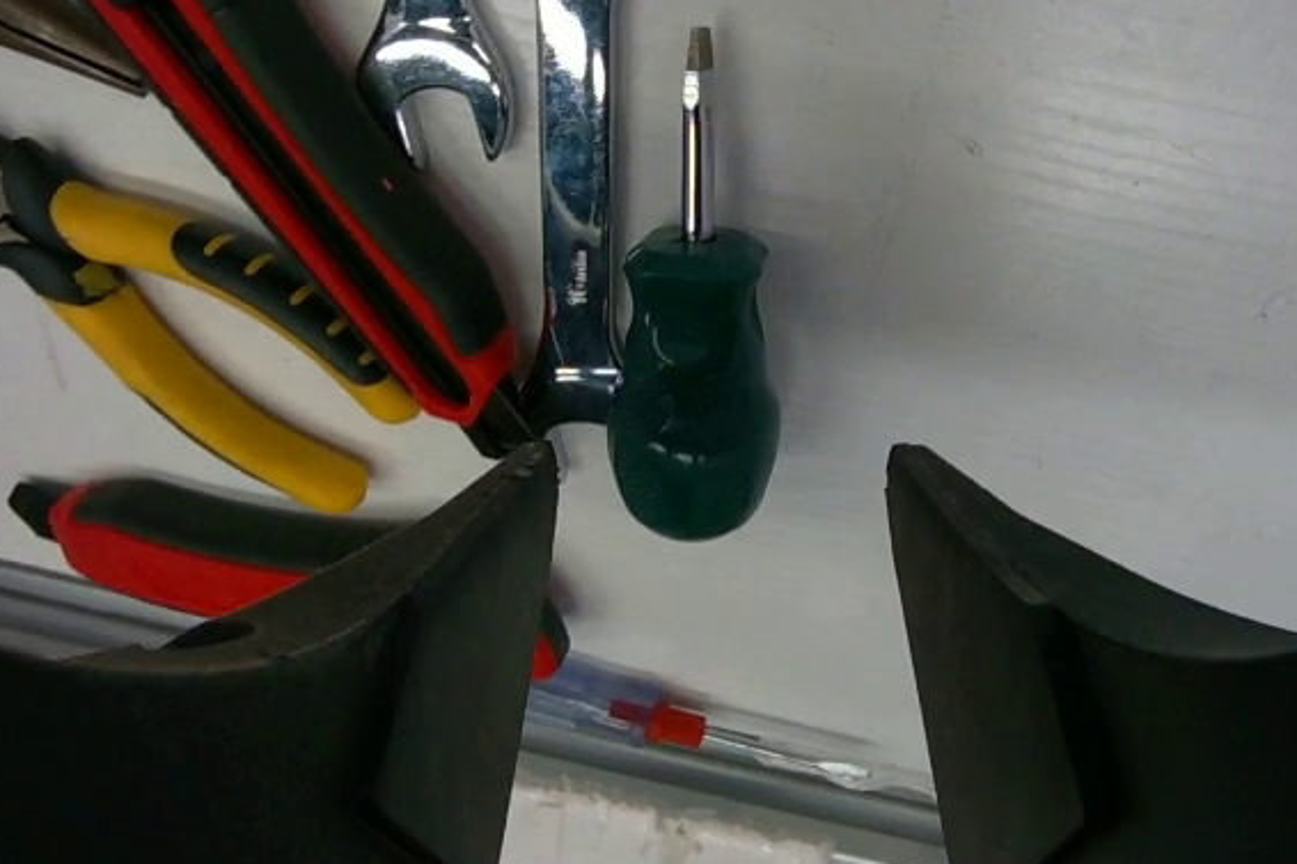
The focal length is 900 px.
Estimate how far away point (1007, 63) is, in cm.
15.3
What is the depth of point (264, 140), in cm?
16.4
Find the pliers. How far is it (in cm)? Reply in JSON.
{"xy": [63, 232], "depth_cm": 18.3}
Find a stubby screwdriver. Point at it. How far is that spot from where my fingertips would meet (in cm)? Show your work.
Where the fingertips would meet: at (716, 471), depth ≈ 14.9 cm
Stubby screwdriver: at (695, 415), depth ≈ 16.9 cm
Forward = object depth - fingertip depth = 16.9 - 14.9 = 2.0 cm
Right of the fingertips ≈ -0.4 cm
Down from the fingertips ≈ -0.7 cm
Straight-line distance = sqrt(forward^2 + right^2 + down^2) = sqrt(2.0^2 + (-0.4)^2 + (-0.7)^2) = 2.2 cm
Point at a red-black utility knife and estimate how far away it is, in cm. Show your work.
Pixel: (184, 551)
Opposite edges: (184, 610), (206, 493)
Span in pixels = sqrt((206 - 184)^2 + (610 - 493)^2) = 119 px
Physical span ≈ 3.1 cm
Depth = focal length * physical span / span in pixels = 900 * 3.1 / 119 = 23.4 cm
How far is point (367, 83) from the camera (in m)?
0.170
